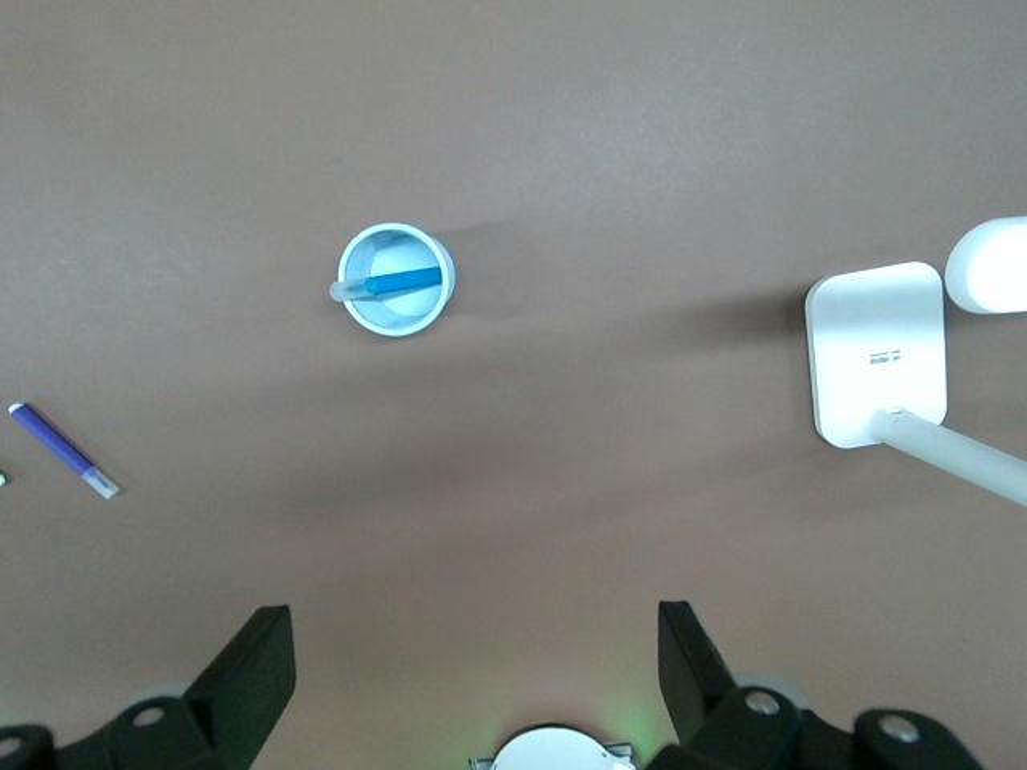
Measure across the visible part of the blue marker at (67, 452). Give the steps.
Actual span: about 13.2 cm
Edges: (13, 404), (114, 494)
Span in the image = sqrt((114 - 13)^2 + (494 - 404)^2) = 135 px
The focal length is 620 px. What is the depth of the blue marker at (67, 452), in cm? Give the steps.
Depth = focal length * actual span / span in the image = 620 * 13.2 / 135 = 60.6 cm
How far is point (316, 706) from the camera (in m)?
0.707
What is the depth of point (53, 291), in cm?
60.9
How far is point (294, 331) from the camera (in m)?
0.610
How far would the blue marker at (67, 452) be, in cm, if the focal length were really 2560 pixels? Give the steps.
Depth = focal length * actual span / span in the image = 2560 * 13.2 / 135 = 250.3 cm
